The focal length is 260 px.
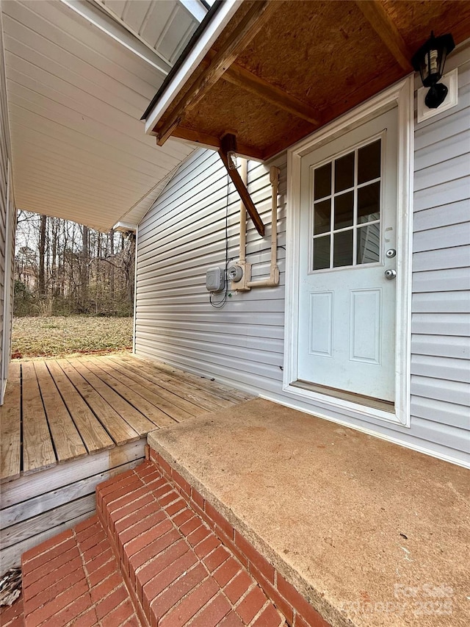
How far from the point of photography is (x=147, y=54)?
6.03ft

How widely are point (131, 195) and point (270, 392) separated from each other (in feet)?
11.6

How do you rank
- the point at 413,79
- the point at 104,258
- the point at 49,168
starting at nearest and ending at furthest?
1. the point at 413,79
2. the point at 49,168
3. the point at 104,258

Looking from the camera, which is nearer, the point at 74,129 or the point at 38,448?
the point at 38,448

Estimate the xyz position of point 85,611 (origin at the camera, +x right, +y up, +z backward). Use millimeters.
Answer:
(-585, -1168, -1012)

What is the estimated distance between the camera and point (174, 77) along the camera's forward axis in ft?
5.34

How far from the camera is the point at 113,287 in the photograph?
8312 mm

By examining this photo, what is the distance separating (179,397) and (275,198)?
7.10 ft

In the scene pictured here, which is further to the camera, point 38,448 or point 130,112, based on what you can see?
point 130,112

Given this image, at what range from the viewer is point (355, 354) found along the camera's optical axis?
198 cm

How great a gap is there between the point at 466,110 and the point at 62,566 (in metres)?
3.15

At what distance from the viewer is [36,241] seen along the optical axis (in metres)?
7.66

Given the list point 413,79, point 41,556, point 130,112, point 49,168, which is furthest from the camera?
point 49,168

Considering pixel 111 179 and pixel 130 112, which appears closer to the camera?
pixel 130 112

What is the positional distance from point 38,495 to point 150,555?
0.74m

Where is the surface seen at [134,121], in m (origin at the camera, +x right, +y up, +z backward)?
(-0.95, 1.82, -2.45)

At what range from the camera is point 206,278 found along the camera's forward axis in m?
3.33

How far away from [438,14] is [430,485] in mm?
2374

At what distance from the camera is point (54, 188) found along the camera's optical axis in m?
3.73

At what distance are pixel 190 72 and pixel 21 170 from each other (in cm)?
305

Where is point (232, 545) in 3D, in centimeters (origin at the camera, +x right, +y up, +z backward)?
(-1, -97, -108)

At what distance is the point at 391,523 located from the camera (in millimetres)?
1033

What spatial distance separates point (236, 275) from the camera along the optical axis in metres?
2.83
